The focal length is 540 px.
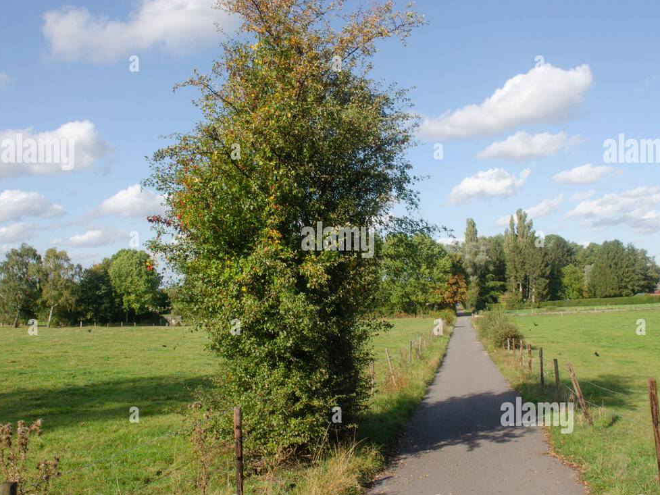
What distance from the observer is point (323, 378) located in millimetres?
9322

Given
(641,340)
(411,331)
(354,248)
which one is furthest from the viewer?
(411,331)

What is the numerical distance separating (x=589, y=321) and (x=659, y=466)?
68439mm

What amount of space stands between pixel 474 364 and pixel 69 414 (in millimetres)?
21137

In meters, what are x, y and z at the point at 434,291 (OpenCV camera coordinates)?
(14.25, 5.99, 72.98)

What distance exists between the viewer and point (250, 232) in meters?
9.61

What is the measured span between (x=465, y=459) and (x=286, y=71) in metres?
8.39

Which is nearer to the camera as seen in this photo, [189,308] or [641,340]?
[189,308]

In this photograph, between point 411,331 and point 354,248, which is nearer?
point 354,248

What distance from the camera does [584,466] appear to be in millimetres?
9766

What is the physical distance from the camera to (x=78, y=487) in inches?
384

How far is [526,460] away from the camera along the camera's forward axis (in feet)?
34.7

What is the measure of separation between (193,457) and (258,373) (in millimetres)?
3474

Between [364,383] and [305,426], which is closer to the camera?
[305,426]

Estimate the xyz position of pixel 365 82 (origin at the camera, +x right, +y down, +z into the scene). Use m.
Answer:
(0.77, -3.60, 11.97)

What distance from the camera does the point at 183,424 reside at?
14.5m

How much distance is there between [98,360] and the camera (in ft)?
107

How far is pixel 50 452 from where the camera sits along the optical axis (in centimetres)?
1261

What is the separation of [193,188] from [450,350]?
33943 mm

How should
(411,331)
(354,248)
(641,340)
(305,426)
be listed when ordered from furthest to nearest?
(411,331), (641,340), (354,248), (305,426)

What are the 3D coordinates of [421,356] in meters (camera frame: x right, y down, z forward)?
(5.43, 6.48, 31.76)

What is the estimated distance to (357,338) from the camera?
1124 cm

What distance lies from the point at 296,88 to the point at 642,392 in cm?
1989
